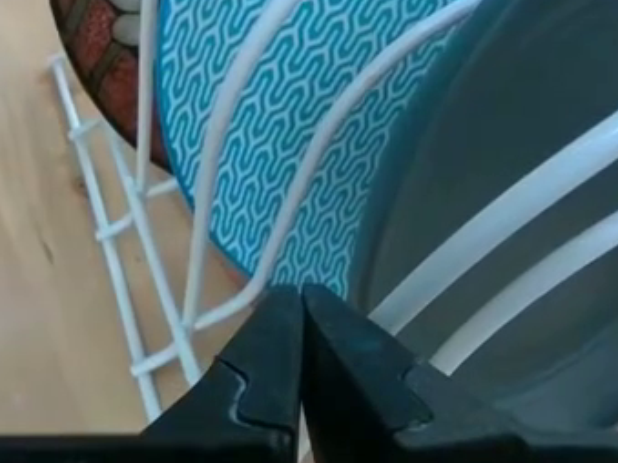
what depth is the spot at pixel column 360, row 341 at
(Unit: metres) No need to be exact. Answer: approx. 0.08 meters
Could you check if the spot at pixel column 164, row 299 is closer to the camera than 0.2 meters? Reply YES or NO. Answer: NO
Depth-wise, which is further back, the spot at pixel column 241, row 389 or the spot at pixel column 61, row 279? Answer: the spot at pixel column 61, row 279
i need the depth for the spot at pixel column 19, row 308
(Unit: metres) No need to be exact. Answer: approx. 0.25 meters
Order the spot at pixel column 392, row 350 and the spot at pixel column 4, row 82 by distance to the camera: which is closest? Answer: the spot at pixel column 392, row 350
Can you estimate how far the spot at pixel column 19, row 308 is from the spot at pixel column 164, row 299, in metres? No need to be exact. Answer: approx. 0.06 meters
